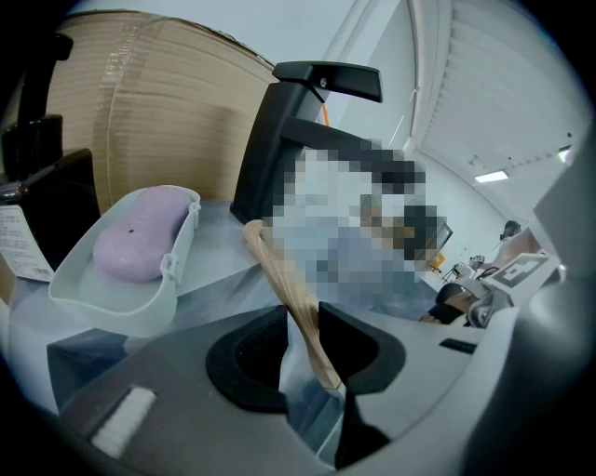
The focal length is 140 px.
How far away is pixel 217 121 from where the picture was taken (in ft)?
0.413

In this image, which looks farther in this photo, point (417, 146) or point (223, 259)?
point (417, 146)

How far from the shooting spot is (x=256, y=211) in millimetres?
140

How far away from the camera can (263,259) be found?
0.377 ft

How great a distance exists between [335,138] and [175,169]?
0.176 meters

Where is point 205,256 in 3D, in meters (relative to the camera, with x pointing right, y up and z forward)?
(-0.075, -0.015, 0.099)

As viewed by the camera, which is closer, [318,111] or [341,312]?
[341,312]

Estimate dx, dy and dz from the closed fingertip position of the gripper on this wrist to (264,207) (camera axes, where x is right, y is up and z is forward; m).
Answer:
(-0.045, 0.084, 0.031)

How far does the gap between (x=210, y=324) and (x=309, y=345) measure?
8.2 cm

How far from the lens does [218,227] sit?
0.430ft

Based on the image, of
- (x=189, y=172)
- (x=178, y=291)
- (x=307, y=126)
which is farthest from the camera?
(x=189, y=172)

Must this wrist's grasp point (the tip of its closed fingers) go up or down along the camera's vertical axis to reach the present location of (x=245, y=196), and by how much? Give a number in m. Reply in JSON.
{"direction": "up", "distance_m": 0.097}

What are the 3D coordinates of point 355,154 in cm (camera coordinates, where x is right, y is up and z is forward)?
(4.0, 6.0, 8.9)

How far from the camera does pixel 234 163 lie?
178mm

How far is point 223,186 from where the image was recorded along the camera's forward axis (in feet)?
0.613

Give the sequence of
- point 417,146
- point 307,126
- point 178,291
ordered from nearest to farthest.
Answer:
point 178,291 < point 307,126 < point 417,146

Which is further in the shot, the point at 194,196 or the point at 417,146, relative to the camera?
the point at 417,146

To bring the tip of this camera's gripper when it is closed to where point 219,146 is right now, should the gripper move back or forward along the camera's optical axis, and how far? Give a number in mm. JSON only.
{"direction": "forward", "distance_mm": 38}

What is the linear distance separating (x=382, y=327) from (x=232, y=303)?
0.128 metres

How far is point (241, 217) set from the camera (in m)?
0.150

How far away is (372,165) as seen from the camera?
0.284ft

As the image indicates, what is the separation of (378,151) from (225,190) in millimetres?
200

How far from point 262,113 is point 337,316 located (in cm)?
17.8

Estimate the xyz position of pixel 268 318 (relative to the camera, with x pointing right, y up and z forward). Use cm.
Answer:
(-1.9, -4.9, 7.6)

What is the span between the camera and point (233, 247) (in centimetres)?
11.8

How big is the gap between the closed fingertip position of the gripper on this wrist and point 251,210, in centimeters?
10.5

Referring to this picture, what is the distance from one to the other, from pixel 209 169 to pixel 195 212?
9.5cm
